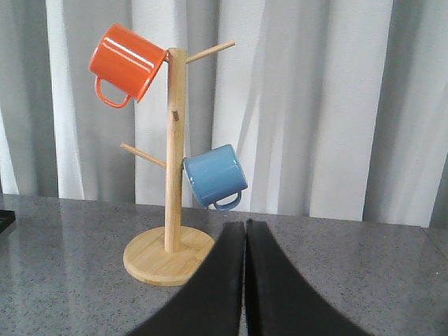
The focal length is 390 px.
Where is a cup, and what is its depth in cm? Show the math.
Location: (128, 60)
Edges: (94, 53), (149, 84)
Span in pixels = √((149 − 94)² + (84 − 53)²) = 63 px
True span ≈ 6.7 cm
Depth = focal length × true span ÷ span in pixels = 390 × 6.7 ÷ 63 = 41.5 cm
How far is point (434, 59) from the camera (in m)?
0.595
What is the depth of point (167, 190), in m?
0.527
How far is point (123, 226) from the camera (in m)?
0.625
